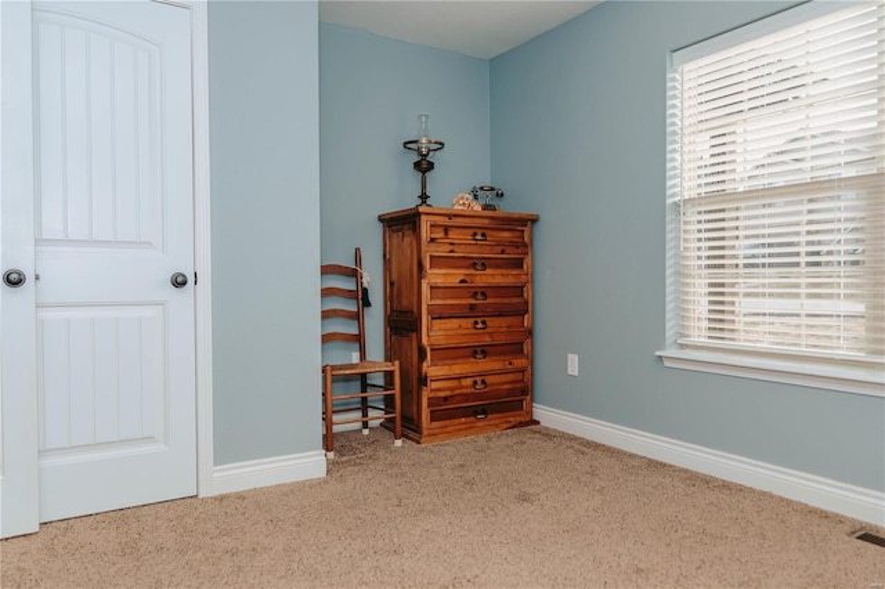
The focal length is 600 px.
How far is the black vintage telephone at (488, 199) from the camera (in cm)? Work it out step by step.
Opposite edges: (469, 193), (504, 194)
Actual size across the line of sight ~ 22.6 cm
Size in pixels = sqrt((504 - 469)**2 + (194 - 193)**2) = 35 px
Depth = focal length * actual size / size in pixels = 600 * 22.6 / 35 = 387.4 cm
